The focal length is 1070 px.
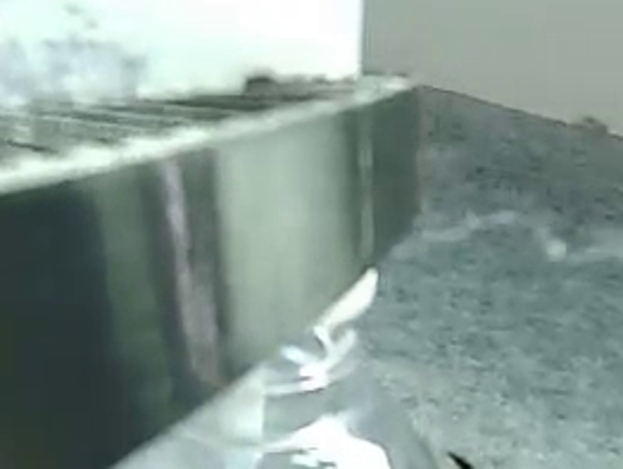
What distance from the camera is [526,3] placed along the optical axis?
441 millimetres

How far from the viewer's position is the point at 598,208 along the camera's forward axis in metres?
0.405

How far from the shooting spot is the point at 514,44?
1.480 feet

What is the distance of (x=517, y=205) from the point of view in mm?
399

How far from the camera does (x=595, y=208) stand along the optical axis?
40.4 centimetres

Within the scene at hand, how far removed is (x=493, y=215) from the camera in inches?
15.38

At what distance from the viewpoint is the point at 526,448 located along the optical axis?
0.296 meters
